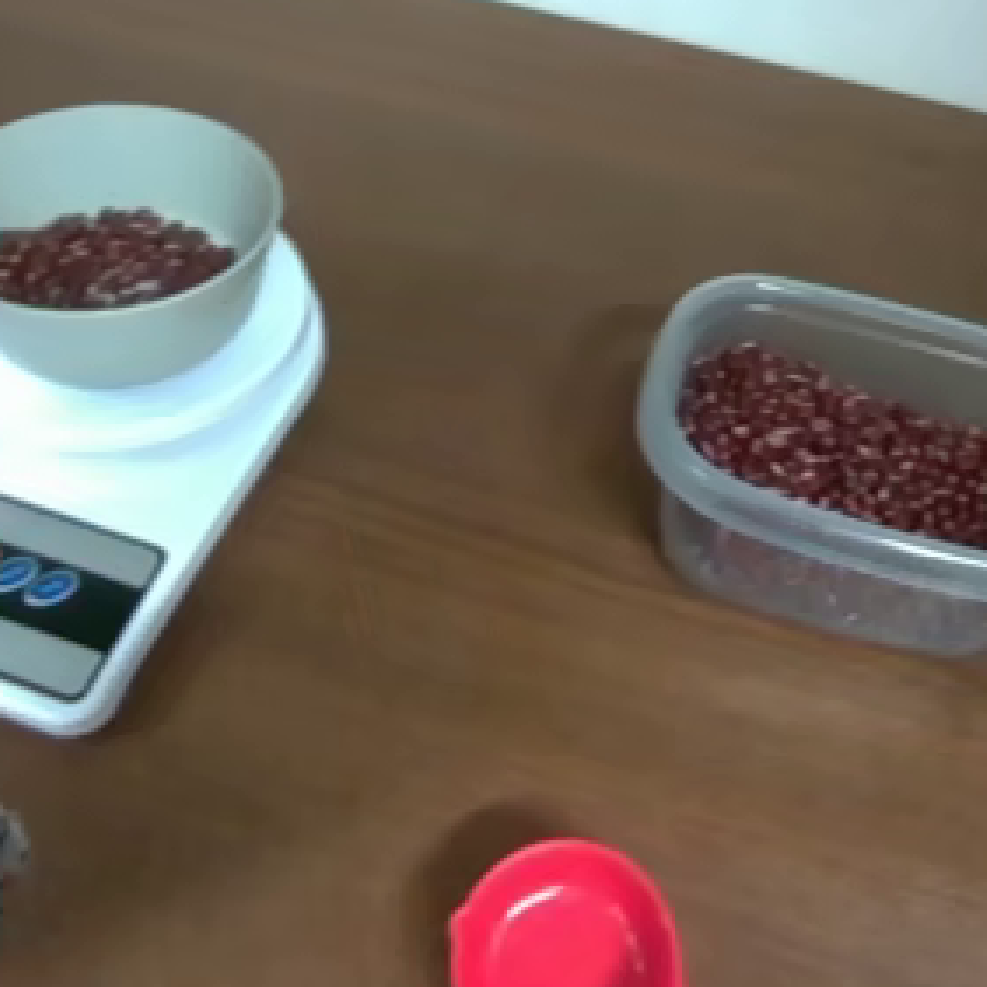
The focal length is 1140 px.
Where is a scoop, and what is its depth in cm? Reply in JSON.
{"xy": [568, 939], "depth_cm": 30.7}
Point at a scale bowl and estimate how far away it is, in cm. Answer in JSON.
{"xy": [92, 159], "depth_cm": 43.7}
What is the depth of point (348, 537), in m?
0.409
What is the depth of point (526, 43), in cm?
68.5
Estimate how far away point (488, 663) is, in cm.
38.0
